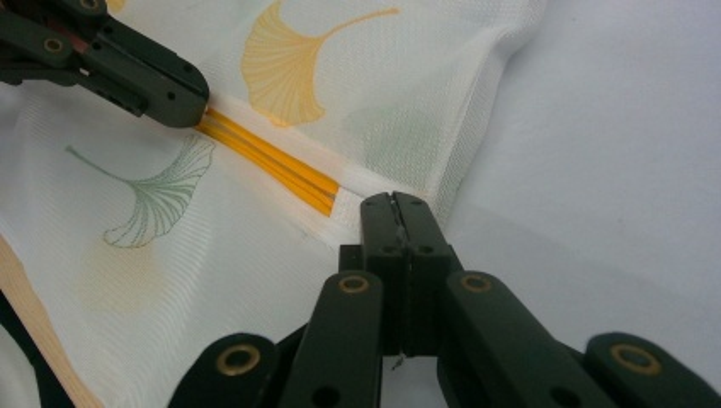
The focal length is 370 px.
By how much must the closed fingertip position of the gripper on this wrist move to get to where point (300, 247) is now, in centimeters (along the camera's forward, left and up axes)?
(0.7, 2.8, -0.8)

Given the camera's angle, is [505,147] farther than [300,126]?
No

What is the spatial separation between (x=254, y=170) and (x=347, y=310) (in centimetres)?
8.9

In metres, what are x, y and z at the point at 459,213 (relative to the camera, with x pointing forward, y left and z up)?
(0.108, -0.029, -0.003)

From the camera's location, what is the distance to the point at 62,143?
0.587ft

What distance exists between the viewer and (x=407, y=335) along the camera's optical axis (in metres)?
0.075

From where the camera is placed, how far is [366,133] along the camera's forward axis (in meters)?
0.125

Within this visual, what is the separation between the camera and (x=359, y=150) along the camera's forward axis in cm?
12.3

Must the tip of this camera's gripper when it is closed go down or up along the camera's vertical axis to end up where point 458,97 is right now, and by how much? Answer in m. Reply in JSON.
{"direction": "up", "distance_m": 0.040}

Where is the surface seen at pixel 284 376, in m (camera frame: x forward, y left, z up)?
(0.054, 0.011, -0.025)

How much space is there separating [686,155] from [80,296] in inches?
8.01

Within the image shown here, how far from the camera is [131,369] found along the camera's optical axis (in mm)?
122

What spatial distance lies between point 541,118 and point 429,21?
0.056 metres

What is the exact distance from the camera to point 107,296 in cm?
13.7

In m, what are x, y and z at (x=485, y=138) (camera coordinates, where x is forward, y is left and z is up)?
(0.112, -0.038, 0.020)

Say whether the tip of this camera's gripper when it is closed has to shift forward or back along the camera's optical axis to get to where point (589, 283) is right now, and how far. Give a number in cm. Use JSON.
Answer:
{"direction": "back", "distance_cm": 2.1}

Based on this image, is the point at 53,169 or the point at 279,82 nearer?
the point at 279,82

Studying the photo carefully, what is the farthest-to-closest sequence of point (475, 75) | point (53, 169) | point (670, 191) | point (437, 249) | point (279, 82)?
point (53, 169)
point (279, 82)
point (475, 75)
point (670, 191)
point (437, 249)

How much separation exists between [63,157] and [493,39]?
0.641ft

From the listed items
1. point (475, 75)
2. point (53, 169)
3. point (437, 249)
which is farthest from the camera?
point (53, 169)

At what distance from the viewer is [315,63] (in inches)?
5.69

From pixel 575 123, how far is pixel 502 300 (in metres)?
0.071

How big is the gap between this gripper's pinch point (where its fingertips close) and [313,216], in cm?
2.3

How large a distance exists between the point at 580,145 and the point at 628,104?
1.8cm

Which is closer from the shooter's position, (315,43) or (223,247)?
(223,247)

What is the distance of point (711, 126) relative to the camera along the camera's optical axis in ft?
0.313

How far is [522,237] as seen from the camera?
100mm
